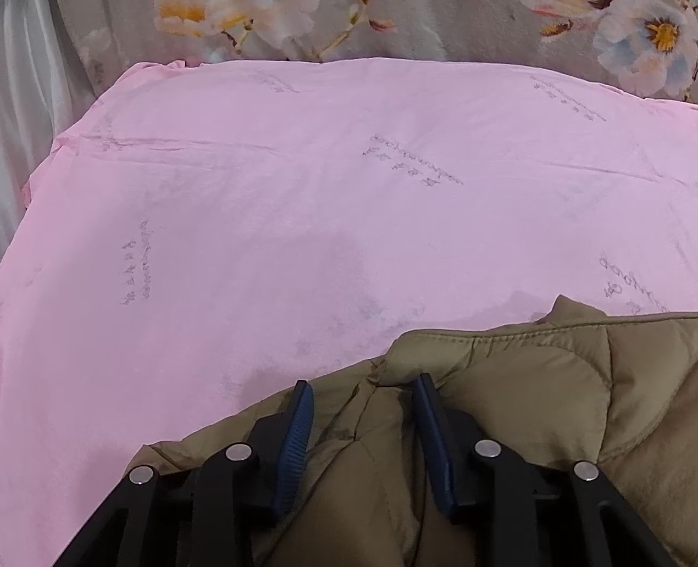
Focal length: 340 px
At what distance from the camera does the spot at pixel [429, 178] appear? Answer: It's about 235 millimetres away.
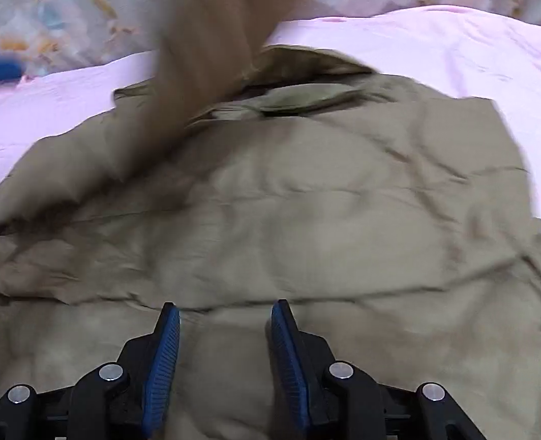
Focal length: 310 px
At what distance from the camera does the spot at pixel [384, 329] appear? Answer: It's about 123 millimetres away.
